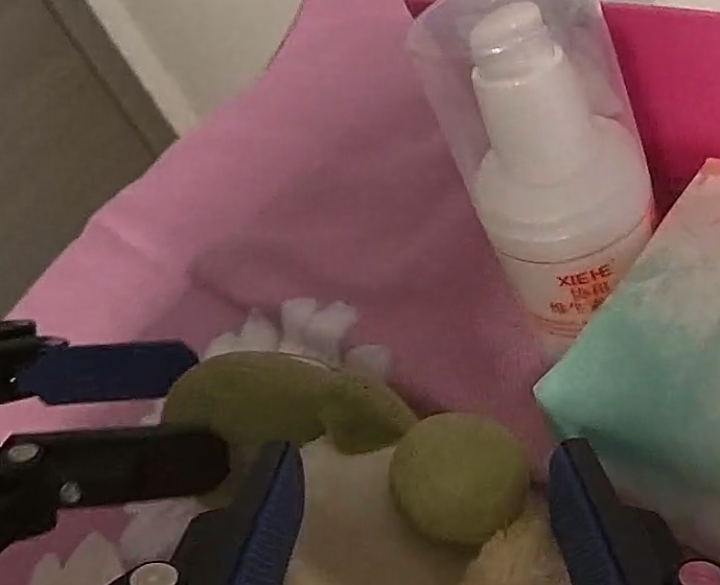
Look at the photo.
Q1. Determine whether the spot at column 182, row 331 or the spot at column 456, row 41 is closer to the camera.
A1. the spot at column 456, row 41

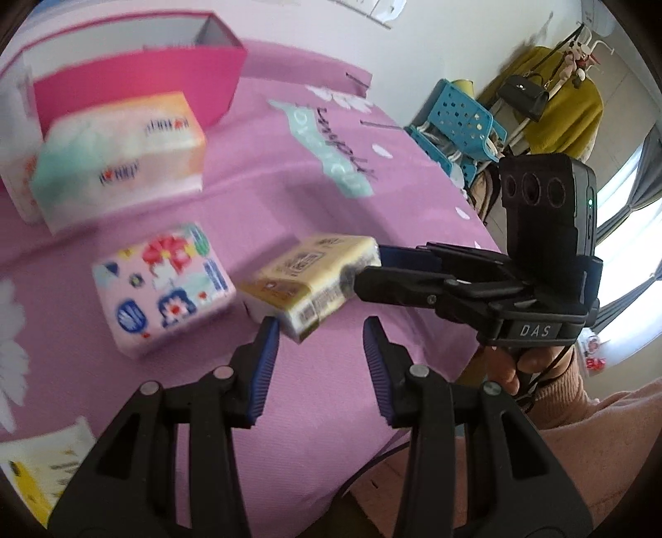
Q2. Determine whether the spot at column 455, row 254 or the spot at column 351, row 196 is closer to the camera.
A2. the spot at column 455, row 254

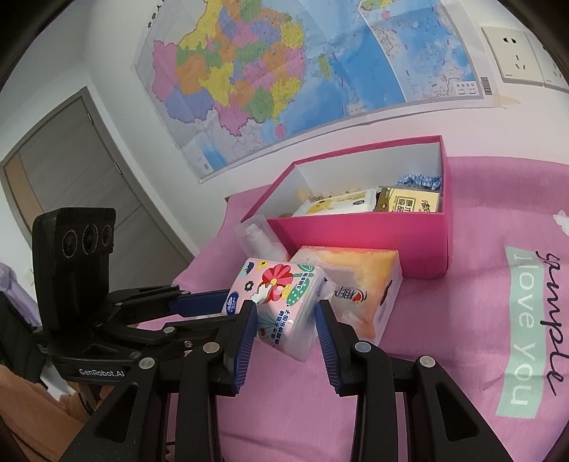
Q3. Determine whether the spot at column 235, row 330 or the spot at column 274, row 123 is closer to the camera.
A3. the spot at column 235, row 330

